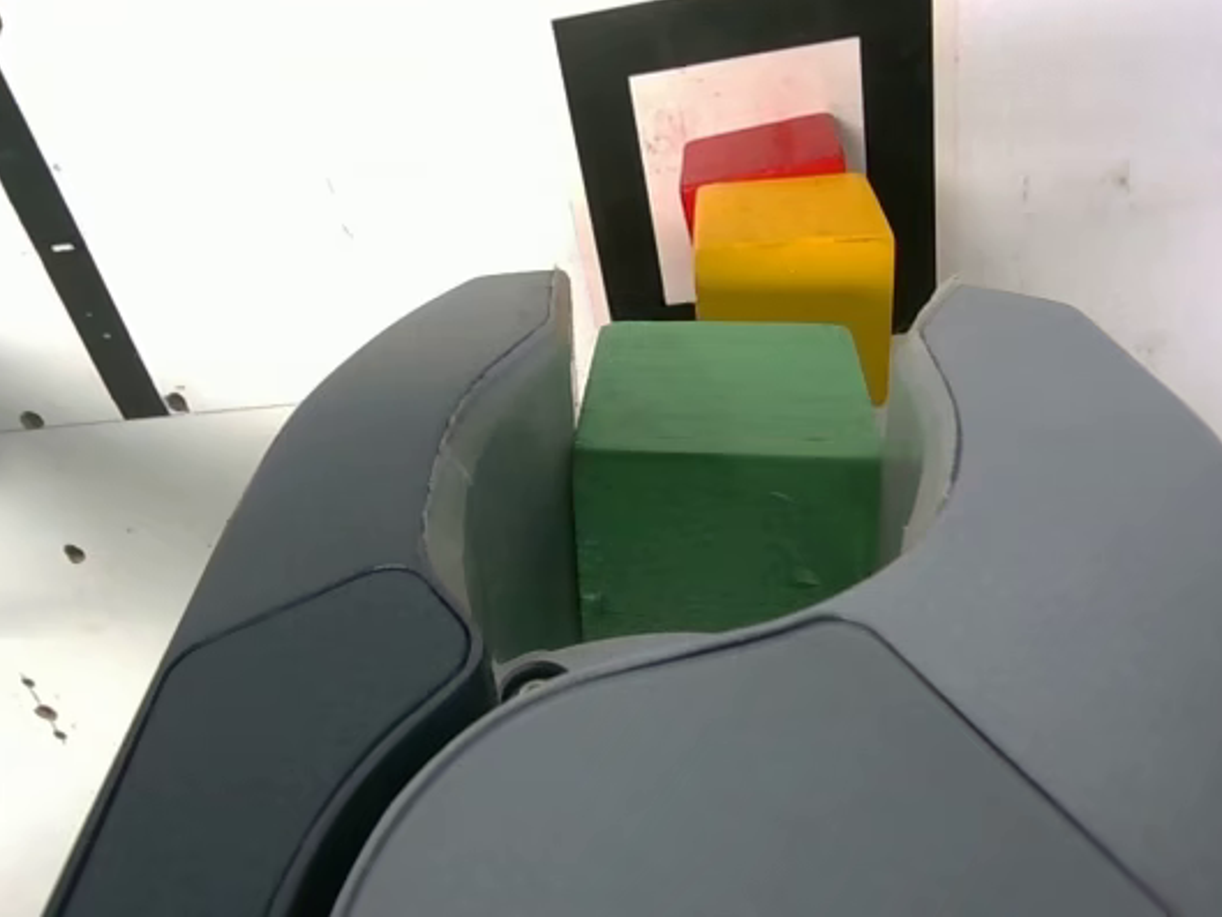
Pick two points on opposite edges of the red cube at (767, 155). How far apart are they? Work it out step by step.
Physical size ~ 4.6 cm
Endpoints: (680, 189), (842, 128)
Size in the image = sqrt((842 - 680)**2 + (189 - 128)**2) = 173 px
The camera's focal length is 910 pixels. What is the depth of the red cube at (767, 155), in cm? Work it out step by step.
Distance = focal length * physical size / size in the image = 910 * 4.6 / 173 = 24.2 cm
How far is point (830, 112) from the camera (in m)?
0.24
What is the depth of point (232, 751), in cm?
6.2
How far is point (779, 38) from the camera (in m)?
0.24
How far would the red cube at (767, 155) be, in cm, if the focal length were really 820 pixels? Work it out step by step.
Distance = focal length * physical size / size in the image = 820 * 4.6 / 173 = 21.8 cm
